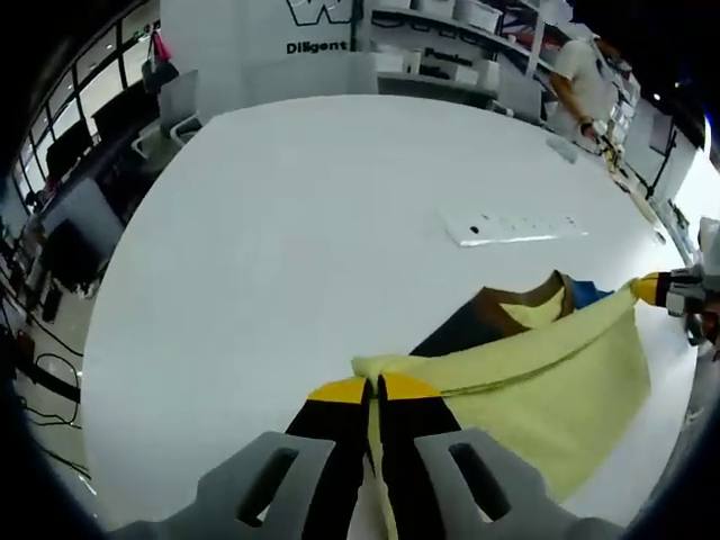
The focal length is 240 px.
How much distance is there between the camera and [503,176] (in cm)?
32.7

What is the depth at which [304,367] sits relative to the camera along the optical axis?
15.2cm

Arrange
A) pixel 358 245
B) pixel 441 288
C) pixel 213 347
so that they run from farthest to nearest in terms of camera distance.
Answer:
pixel 358 245
pixel 441 288
pixel 213 347

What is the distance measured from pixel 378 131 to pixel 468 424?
1.463 feet

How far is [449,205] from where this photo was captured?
0.26 m

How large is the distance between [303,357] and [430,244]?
152 mm

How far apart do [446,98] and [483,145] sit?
1979 millimetres

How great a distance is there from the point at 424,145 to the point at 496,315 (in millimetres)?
312

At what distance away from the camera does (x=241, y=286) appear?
18.6 centimetres

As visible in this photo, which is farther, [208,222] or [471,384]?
[208,222]

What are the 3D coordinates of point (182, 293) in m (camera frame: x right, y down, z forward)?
(-0.173, 0.022, 0.176)

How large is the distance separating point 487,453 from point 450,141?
47.0 centimetres

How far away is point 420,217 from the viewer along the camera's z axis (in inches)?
9.67

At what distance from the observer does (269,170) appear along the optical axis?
293mm

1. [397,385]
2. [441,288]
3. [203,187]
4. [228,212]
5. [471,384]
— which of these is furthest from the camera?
[203,187]

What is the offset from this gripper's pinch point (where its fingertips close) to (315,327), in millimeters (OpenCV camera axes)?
(-34, -8, 45)

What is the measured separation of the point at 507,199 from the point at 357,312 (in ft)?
0.88

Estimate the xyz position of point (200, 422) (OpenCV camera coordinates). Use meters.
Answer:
(-0.121, 0.112, 0.116)

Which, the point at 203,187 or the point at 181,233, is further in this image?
the point at 203,187

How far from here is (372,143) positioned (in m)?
0.35

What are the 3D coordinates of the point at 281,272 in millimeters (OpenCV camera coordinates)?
(-72, 3, 196)

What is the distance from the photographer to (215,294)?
17.9 cm

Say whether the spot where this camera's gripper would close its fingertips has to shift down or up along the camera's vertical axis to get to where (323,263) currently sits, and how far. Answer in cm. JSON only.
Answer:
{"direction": "up", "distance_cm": 5.6}

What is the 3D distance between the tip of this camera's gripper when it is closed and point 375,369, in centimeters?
1.1

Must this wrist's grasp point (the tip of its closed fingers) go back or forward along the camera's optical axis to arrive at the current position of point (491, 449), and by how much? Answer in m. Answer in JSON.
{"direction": "back", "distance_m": 0.077}

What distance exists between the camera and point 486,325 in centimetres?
16.8

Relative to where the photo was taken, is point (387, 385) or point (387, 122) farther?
point (387, 122)
